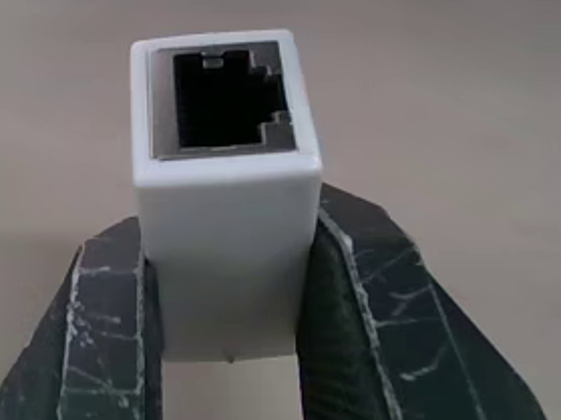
- Assess if pixel (87,404) is at a larger distance from the camera than pixel (302,320). Reply YES or NO.
- NO.
- Please tell me the depth of pixel (228,167) as seen from the camera. Answer in cm.
- 7.6cm.
- Where along the depth axis is pixel (300,85), counting from the camera? Answer in cm.
- 8.4cm.
